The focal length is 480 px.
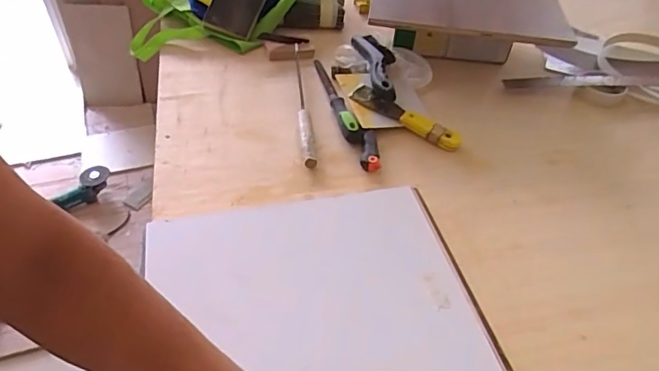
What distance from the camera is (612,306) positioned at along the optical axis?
575 millimetres

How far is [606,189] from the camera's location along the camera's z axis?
27.23 inches

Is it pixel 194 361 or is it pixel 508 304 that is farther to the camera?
pixel 508 304

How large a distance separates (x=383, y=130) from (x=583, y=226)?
31.7 centimetres

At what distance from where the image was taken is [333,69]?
856 millimetres

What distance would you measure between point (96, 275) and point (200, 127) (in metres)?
0.443

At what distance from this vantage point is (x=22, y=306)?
318mm

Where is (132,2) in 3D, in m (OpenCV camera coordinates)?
(-0.747, -0.695, 1.816)

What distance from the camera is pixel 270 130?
29.72 inches

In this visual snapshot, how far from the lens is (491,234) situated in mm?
634

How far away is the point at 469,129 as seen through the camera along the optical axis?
82.9cm

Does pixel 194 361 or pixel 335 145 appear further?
pixel 335 145

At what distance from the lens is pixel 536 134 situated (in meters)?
0.791

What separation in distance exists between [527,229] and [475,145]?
6.81 inches

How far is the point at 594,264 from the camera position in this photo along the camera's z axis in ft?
2.022

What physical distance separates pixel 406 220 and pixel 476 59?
0.469 metres

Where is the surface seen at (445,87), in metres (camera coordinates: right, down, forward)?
(0.216, -0.182, 0.891)

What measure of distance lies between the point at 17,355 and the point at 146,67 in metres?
1.073

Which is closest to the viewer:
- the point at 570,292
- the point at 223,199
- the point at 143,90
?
the point at 570,292

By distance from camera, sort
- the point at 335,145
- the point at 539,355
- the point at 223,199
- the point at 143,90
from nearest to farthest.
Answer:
the point at 539,355, the point at 223,199, the point at 335,145, the point at 143,90

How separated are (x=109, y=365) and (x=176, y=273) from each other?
23.0 centimetres

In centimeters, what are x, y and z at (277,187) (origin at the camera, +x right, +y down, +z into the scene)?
(-7.3, 0.3, 67.5)

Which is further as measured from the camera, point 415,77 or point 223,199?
point 415,77
